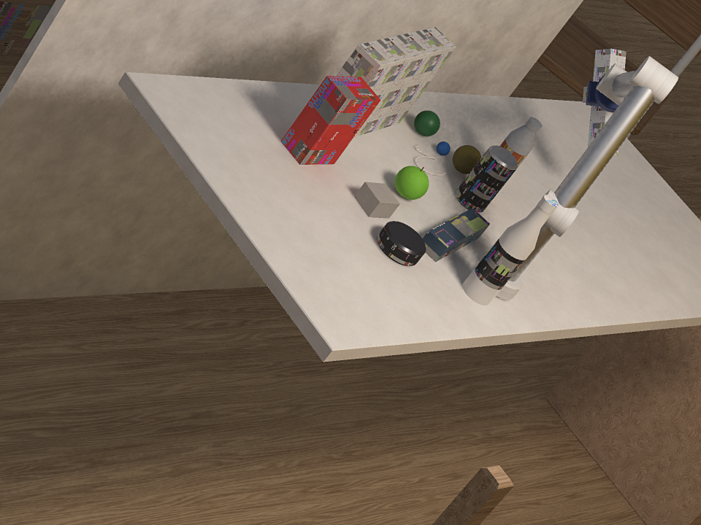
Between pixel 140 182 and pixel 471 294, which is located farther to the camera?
pixel 140 182

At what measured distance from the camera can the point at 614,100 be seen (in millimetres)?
3646

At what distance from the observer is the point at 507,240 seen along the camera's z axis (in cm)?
345.4

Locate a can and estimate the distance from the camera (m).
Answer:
(401, 243), 3.440 m

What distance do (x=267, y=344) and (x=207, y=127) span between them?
3.885 feet

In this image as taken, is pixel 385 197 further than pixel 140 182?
No

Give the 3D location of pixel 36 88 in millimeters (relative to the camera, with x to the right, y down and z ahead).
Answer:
(-577, -320, 3642)

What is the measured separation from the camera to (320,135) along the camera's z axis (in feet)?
11.445

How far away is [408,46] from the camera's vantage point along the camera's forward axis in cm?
365.6

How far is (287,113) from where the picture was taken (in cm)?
364.3

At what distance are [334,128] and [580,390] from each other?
1.713m

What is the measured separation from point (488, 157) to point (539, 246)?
26.9 cm

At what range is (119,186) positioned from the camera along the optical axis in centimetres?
404.0

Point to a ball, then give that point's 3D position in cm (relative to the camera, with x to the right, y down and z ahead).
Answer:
[466, 158], at (22.4, -20.1, 383.0)

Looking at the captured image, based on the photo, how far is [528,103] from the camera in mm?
4311

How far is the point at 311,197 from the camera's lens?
3458 millimetres

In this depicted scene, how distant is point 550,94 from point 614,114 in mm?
3150

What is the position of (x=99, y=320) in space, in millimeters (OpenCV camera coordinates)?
(-538, 124, 4245)

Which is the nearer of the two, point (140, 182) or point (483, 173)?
point (483, 173)
